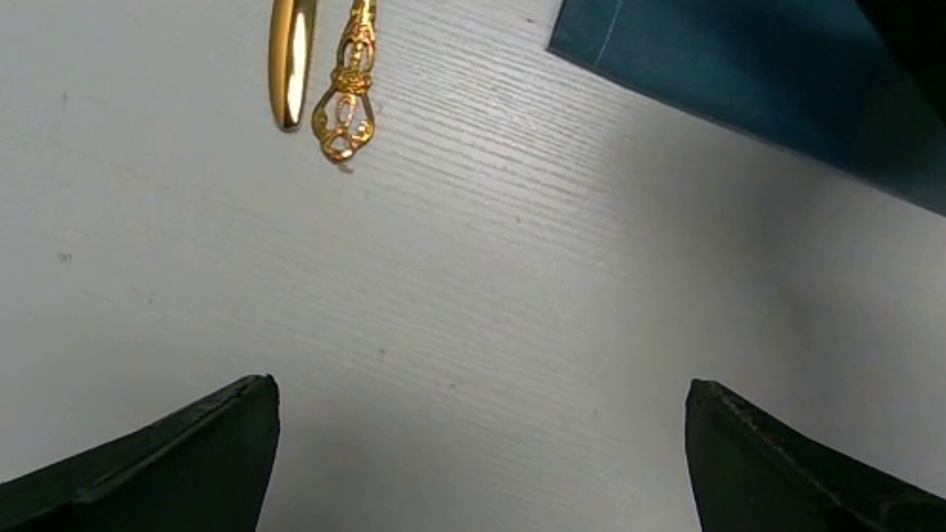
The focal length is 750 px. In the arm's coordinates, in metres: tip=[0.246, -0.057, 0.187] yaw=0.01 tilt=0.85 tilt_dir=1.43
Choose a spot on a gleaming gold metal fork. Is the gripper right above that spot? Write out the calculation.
Gleaming gold metal fork: at (343, 120)
Spot straight below the gripper: (429, 333)
Gap right in the picture: about -0.036 m
Gap up in the picture: about 0.090 m
Picture right, in the arm's axes = (cos(yaw), sin(yaw)) = (cos(0.01), sin(0.01)) = (1.000, 0.010)
Picture up, in the arm's axes = (-sin(yaw), cos(yaw)) = (-0.010, 1.000)
Move = gap right * picture right + gap up * picture up = -0.036 * (1.000, 0.010) + 0.090 * (-0.010, 1.000) = (-0.037, 0.090) m
Target = tip + move = (0.246, -0.057) + (-0.037, 0.090) = (0.209, 0.033) m
Distance to move = sqrt((-0.037)^2 + 0.090^2) = 0.097 m
Lined up (within 0.02 m)? 0.097 >= 0.02, so no
